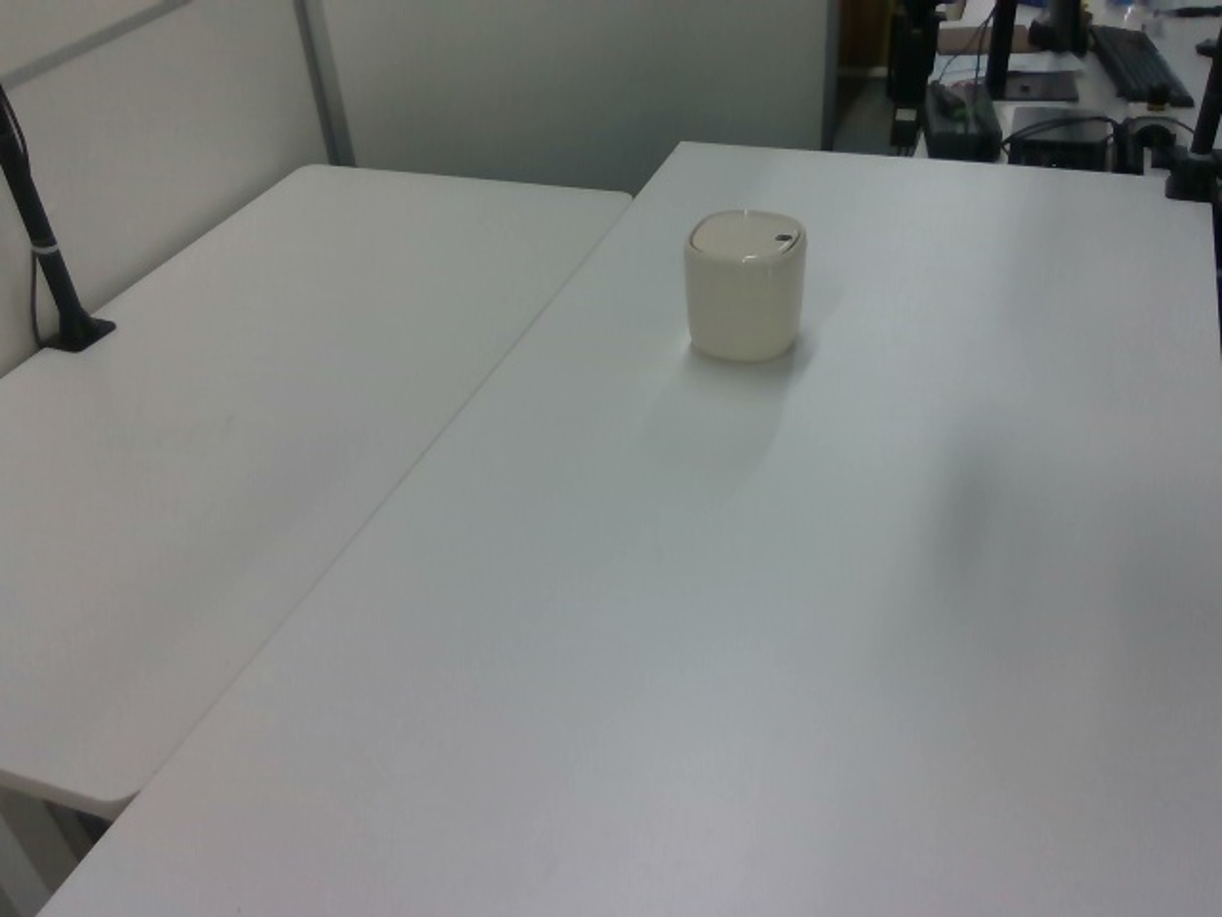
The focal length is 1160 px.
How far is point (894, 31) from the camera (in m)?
0.987
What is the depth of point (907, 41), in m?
0.943
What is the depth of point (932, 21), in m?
1.001
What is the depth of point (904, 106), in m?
0.972
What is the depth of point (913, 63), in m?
0.950
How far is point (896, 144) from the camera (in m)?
1.015
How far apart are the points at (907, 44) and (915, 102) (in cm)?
4.7
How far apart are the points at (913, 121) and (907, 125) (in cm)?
0.8
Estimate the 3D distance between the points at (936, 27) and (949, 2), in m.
0.028
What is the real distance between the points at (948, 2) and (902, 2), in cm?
3.7
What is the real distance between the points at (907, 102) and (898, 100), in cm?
0.8
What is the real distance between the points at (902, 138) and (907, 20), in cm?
9.6
